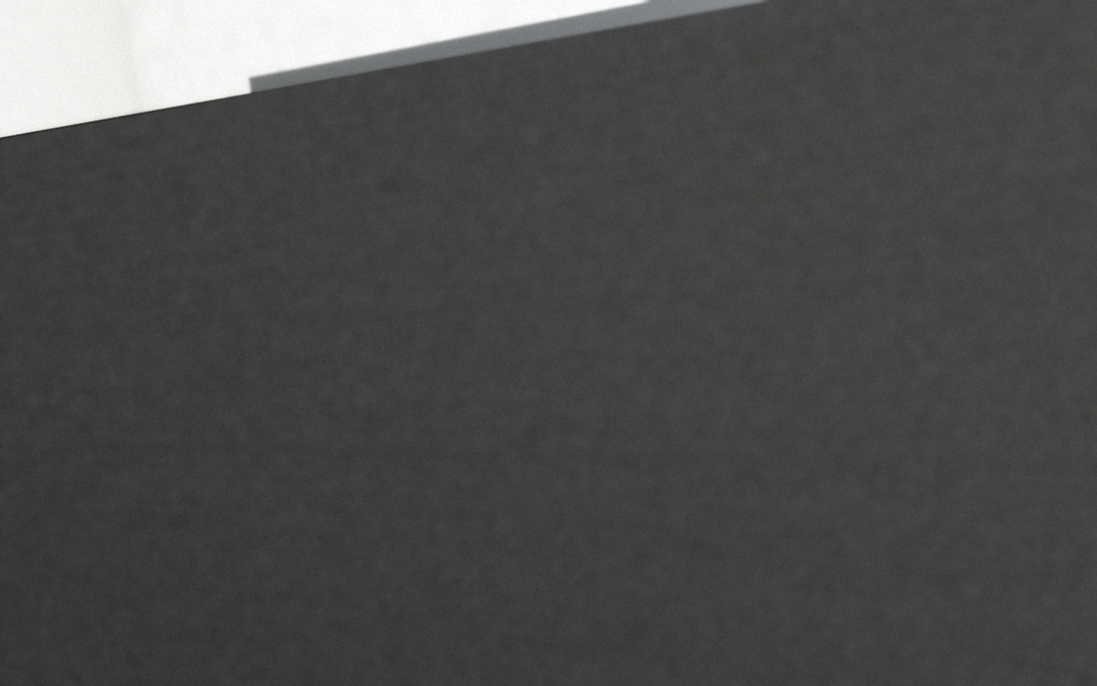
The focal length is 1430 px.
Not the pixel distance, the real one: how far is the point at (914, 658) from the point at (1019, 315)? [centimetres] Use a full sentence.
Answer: Going straight from the point at (914, 658) to the point at (1019, 315) covers 3.8 cm.
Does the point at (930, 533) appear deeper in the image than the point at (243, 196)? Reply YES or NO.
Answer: NO.
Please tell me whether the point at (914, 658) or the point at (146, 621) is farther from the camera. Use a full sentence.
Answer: Of the point at (914, 658) and the point at (146, 621), the one sitting further away is the point at (146, 621).
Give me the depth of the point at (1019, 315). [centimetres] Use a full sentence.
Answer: The point at (1019, 315) lies at roughly 13.3 cm from the camera.
